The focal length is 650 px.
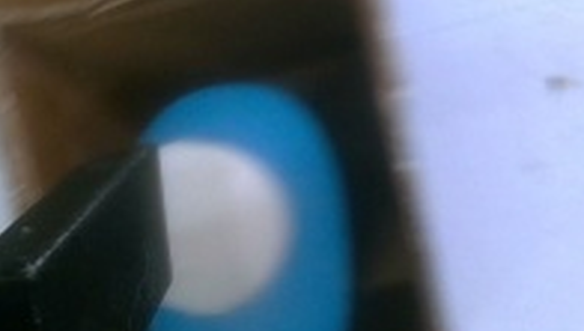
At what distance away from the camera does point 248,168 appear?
143 mm

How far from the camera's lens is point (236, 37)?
216 millimetres

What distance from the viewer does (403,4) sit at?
0.313m

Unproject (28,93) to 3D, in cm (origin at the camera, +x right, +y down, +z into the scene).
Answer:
(-6.9, -1.9, 17.5)

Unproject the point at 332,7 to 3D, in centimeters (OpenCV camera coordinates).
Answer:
(1.4, -5.3, 21.5)

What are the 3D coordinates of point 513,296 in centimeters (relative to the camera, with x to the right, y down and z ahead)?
(10.6, 6.2, 29.9)

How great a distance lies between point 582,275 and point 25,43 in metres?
0.254

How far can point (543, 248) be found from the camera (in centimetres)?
29.8

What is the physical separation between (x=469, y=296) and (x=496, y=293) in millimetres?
13

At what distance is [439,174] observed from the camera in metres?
0.306

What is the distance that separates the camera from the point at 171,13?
0.584 ft

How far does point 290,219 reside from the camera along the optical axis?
0.145m

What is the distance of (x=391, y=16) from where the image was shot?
0.314 metres

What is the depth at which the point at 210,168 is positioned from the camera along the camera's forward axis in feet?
0.453

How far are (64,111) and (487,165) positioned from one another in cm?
19.5

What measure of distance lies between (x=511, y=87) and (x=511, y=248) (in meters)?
0.077
